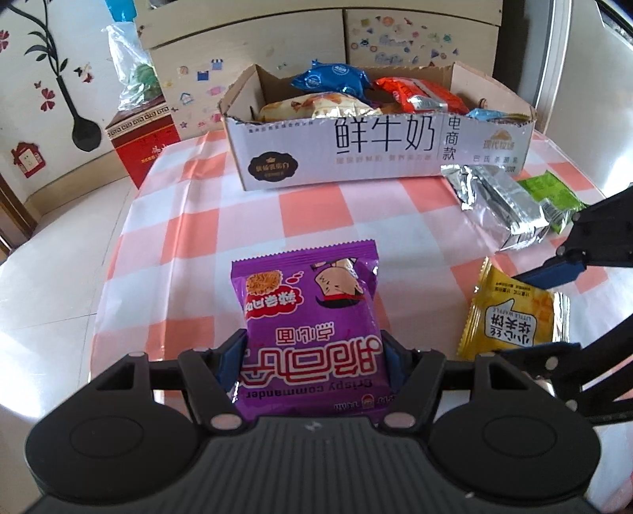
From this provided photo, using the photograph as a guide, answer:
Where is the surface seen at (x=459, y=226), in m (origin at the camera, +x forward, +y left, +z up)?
(0.214, -0.116, 0.032)

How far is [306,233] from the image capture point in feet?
0.744

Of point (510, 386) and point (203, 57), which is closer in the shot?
point (510, 386)

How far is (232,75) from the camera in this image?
13.07 inches

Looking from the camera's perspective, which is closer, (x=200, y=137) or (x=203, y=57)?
(x=203, y=57)

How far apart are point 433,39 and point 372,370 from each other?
17.83 inches

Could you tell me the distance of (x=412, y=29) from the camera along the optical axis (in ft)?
0.988

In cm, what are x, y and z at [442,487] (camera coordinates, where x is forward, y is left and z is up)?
(3.9, -2.3, -4.0)

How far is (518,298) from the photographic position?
15.2cm

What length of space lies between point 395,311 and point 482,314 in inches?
2.20

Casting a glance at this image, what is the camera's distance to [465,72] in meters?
0.289

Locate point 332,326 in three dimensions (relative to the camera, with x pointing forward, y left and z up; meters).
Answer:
(0.135, -0.009, -0.028)

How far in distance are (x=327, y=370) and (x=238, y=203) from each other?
7.36 inches

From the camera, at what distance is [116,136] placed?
49.6 cm

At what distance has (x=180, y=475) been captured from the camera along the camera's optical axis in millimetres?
41

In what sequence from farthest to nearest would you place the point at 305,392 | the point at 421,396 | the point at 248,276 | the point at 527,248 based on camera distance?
the point at 527,248, the point at 248,276, the point at 305,392, the point at 421,396

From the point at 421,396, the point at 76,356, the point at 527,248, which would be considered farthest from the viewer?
the point at 76,356

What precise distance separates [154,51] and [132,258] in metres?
0.288

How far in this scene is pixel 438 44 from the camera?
320mm

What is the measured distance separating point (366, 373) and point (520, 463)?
82 millimetres

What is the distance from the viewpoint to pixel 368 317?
0.137m

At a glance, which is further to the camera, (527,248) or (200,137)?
(200,137)

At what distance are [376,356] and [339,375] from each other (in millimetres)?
18
